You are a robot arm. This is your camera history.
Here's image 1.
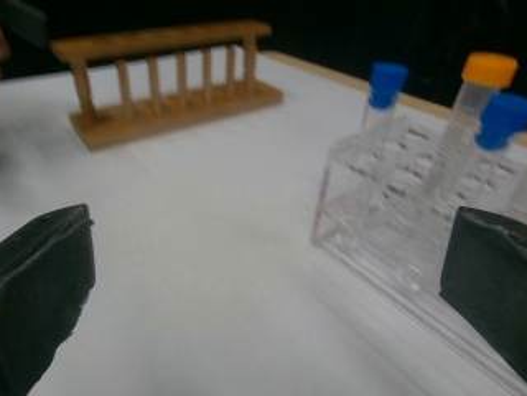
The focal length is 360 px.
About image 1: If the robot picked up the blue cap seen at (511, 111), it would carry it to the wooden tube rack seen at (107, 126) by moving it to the left in the frame.
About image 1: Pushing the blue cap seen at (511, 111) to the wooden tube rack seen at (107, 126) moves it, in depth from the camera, farther
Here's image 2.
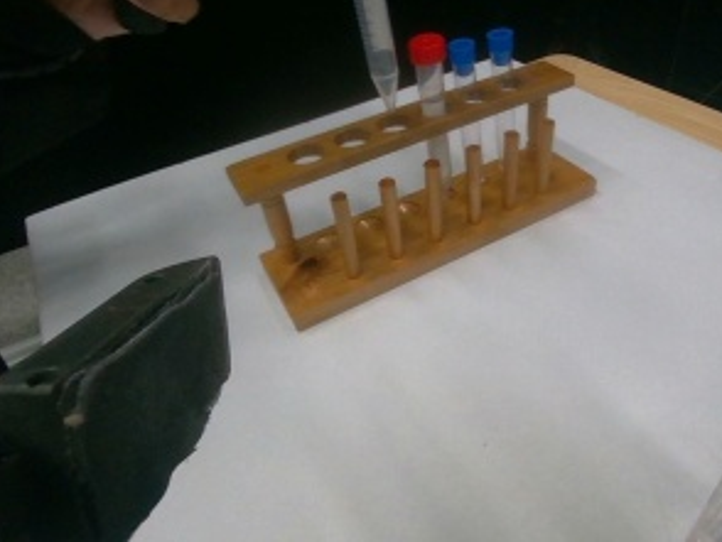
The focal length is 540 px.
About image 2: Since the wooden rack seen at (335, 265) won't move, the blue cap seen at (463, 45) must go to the left in the image to meet it.
